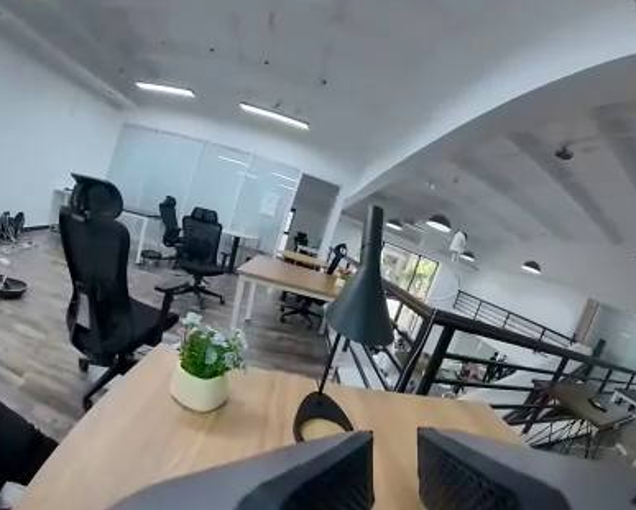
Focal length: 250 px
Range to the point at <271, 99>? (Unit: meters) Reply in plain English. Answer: The camera sees the point at <271, 99> at a depth of 4.716m.
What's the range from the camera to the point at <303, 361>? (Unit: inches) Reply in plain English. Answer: Seen from the camera, the point at <303, 361> lies at a depth of 89.7in.
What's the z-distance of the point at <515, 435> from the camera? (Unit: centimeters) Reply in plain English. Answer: The point at <515, 435> is at a depth of 52.2cm.
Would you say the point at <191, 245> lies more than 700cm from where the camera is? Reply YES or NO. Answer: NO
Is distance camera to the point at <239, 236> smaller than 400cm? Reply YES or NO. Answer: NO
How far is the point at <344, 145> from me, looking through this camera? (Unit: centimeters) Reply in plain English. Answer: In this image, the depth of the point at <344, 145> is roughly 531.3cm.
